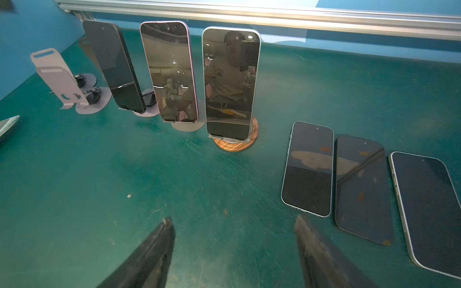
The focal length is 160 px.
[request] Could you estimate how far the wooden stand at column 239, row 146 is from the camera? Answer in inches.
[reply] Approximately 11.7 in.
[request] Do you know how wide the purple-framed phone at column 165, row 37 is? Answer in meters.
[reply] Approximately 0.071 m.
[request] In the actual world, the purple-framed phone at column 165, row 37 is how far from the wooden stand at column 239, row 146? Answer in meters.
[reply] Approximately 0.198 m.
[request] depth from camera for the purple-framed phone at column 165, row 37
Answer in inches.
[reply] Approximately 9.2 in.
